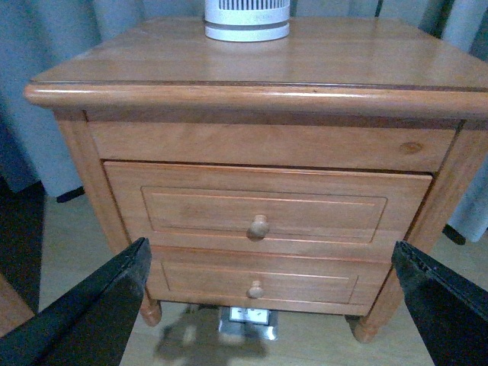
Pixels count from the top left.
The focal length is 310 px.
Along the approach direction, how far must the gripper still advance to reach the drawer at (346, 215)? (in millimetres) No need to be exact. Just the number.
223
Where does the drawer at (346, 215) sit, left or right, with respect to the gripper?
right
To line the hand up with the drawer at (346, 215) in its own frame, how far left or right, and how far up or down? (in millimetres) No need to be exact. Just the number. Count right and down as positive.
(115, 143)
